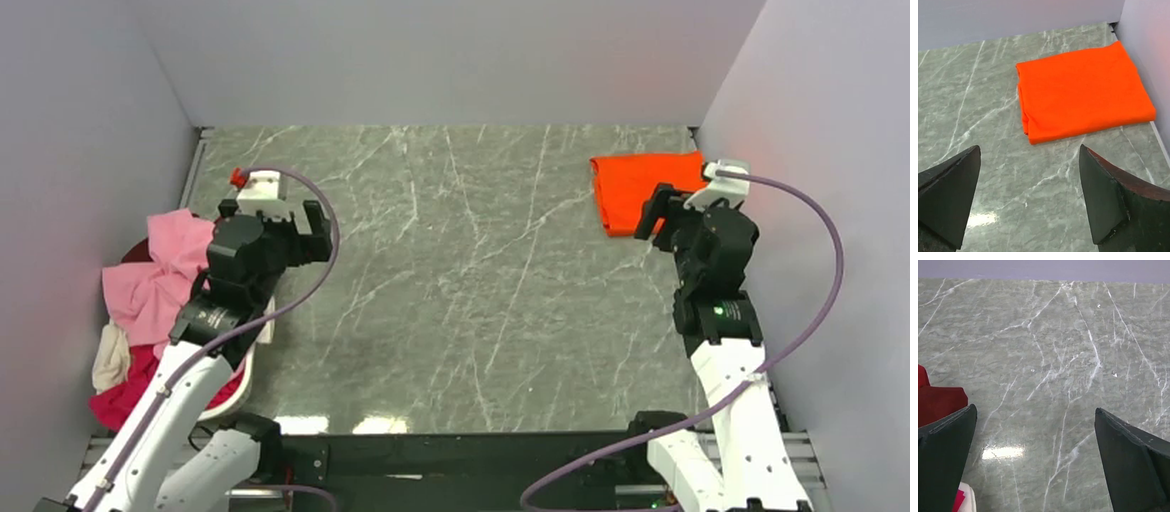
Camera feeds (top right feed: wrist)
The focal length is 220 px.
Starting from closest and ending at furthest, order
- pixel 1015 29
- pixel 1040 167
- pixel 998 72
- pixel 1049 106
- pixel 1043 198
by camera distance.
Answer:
pixel 1043 198
pixel 1040 167
pixel 1049 106
pixel 998 72
pixel 1015 29

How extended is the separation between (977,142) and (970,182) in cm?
31.8

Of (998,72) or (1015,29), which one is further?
(1015,29)

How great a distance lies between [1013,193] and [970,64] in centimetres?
33.3

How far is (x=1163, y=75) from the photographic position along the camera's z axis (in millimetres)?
423

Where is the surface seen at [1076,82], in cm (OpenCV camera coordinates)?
(6.7, -8.9, 45.2)

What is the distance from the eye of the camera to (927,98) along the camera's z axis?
491 millimetres

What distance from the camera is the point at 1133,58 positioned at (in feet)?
1.735

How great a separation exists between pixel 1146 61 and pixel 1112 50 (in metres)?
0.077

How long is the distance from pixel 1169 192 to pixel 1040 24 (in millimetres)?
562

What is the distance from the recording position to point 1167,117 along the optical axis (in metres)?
0.426

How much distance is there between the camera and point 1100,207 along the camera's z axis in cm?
10.0

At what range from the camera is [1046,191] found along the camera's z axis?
0.384 m

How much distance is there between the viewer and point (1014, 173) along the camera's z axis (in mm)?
401

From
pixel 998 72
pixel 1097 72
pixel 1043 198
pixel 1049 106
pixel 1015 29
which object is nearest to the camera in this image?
pixel 1043 198

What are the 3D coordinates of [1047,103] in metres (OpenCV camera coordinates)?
(0.007, -0.044, 0.435)

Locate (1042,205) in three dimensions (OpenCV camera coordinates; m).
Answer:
(-0.003, 0.136, 0.373)

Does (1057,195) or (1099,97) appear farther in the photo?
(1099,97)

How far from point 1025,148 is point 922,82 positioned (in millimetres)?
310

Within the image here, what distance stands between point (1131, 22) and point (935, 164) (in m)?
0.534

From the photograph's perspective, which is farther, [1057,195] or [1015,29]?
[1015,29]

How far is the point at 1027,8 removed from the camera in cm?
51.3

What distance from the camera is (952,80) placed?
51.1 cm
